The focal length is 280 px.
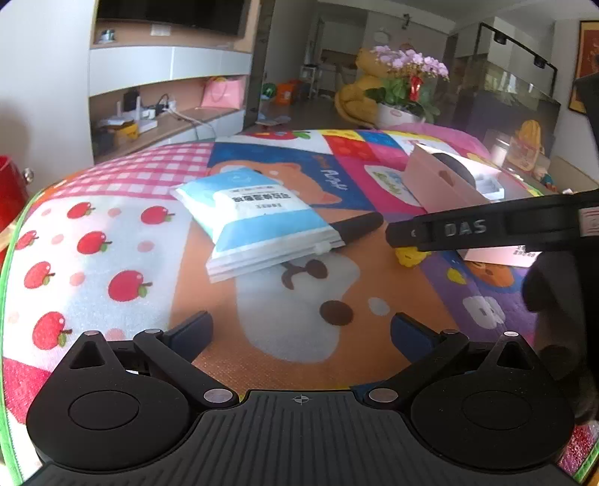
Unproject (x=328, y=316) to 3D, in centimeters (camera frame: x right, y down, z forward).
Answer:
(1.8, 4.5, 17.5)

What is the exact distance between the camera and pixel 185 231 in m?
0.222

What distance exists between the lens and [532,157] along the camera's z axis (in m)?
1.432

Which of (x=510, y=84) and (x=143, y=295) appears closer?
(x=143, y=295)

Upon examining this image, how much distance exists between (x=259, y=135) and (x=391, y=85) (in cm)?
103.0

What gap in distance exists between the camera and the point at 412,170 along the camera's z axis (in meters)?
0.374

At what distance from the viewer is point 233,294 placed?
0.583 ft

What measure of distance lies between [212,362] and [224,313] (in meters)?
0.036

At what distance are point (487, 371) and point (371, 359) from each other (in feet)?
0.315

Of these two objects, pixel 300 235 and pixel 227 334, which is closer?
pixel 227 334

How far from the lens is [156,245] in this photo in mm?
200

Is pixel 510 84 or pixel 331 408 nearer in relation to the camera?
pixel 331 408

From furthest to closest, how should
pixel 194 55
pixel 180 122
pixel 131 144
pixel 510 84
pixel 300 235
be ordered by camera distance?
pixel 510 84 > pixel 180 122 > pixel 194 55 > pixel 131 144 > pixel 300 235

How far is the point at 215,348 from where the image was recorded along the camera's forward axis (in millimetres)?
142

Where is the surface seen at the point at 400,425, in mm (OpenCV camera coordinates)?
(22, 39, 49)

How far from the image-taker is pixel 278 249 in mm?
184

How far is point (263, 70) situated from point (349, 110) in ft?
3.719

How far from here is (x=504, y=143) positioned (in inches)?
31.33

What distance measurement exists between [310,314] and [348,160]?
0.331m

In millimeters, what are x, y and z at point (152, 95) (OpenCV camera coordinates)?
(-950, -968, 1424)

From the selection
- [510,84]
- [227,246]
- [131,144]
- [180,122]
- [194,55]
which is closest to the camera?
[227,246]

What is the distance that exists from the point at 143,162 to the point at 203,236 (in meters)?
0.187

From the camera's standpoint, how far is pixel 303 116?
3.248m
